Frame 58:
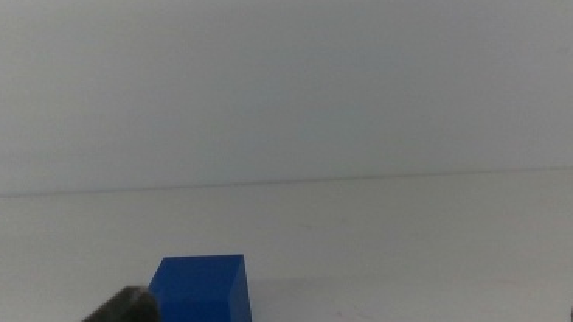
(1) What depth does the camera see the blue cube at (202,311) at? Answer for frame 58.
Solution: I'd say 39.8 cm.
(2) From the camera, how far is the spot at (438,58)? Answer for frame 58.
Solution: I'd say 62.4 cm.
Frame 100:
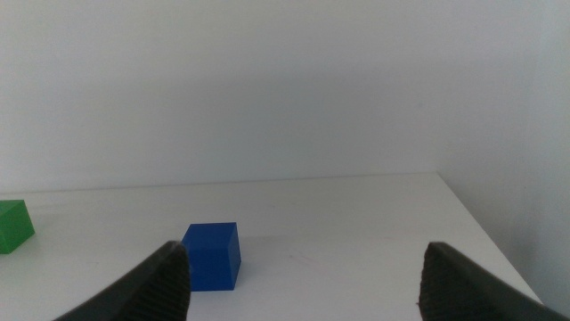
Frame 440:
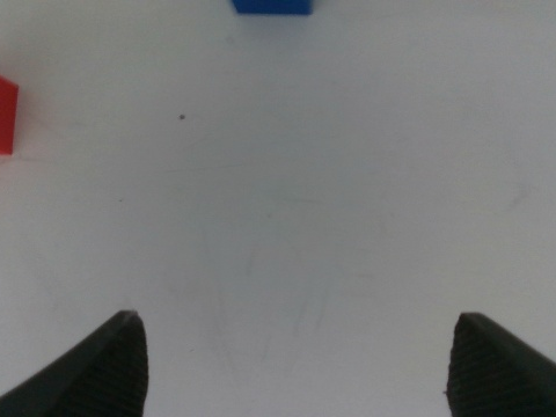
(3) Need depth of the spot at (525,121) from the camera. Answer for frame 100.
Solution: 62.3 cm, roughly.
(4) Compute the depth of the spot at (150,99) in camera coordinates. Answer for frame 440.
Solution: About 34.5 cm from the camera.
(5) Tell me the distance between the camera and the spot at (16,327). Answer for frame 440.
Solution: 33.3 cm, roughly.
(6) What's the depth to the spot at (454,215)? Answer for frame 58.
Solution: The camera is 58.3 cm from the spot at (454,215).
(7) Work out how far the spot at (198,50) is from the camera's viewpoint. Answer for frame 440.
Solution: It's roughly 34.6 cm from the lens.
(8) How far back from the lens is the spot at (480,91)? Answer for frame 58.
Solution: 63.1 cm.
